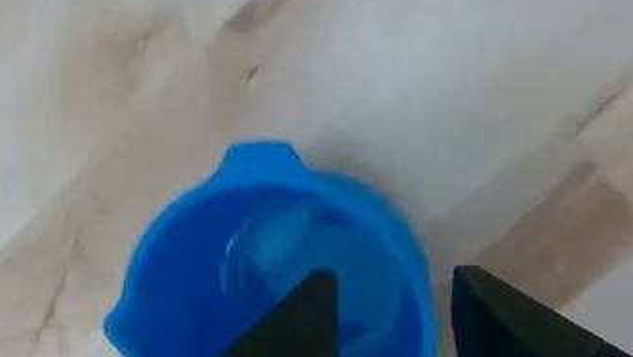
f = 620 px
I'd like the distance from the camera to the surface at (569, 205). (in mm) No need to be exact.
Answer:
174 mm
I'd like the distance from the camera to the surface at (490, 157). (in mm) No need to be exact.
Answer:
177 mm
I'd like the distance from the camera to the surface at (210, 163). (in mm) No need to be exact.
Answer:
199 mm
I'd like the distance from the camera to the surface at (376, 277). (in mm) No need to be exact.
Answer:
187 mm
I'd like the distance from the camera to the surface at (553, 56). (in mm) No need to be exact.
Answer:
169 mm
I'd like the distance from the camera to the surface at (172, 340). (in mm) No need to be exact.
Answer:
168 mm
